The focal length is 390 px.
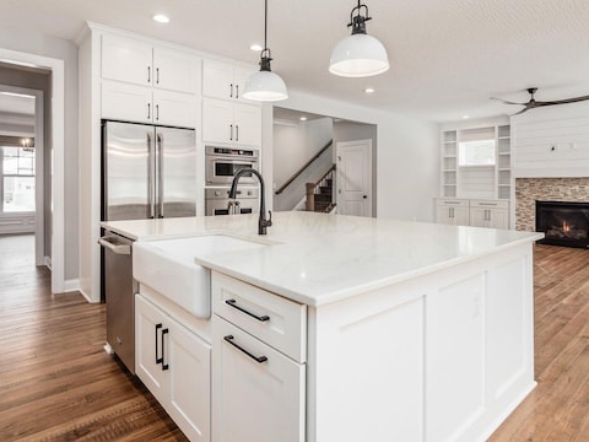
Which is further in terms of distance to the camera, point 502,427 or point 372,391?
point 502,427

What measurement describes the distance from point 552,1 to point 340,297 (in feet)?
12.0

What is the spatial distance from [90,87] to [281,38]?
196cm

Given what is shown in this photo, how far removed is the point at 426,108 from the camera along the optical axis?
7745mm

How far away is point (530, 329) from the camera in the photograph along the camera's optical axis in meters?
2.20

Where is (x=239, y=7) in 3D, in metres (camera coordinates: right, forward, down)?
(-0.47, 3.31, -1.82)

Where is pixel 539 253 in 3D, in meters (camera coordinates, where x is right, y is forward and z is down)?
(4.18, 6.84, 0.56)

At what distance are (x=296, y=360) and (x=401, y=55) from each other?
14.4 feet

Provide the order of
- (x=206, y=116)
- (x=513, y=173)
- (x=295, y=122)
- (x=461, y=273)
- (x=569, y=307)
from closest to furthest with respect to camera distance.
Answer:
(x=461, y=273) → (x=569, y=307) → (x=206, y=116) → (x=513, y=173) → (x=295, y=122)

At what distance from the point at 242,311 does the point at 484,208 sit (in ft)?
28.6

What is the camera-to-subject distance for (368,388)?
3.92 ft

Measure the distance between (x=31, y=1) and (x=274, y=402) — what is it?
3782mm

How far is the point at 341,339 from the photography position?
1.10m

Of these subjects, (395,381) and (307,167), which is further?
(307,167)

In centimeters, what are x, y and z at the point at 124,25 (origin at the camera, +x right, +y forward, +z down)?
(-161, 364, -186)

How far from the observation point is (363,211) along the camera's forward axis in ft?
26.6

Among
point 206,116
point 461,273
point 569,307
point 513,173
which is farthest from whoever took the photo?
point 513,173

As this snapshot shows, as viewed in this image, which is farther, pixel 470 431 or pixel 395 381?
pixel 470 431

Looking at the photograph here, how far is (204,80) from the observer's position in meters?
4.46

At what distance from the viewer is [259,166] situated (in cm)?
513

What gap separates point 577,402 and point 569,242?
21.4ft

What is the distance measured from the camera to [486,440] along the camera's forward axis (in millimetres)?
1765

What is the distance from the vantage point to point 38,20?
3529 millimetres
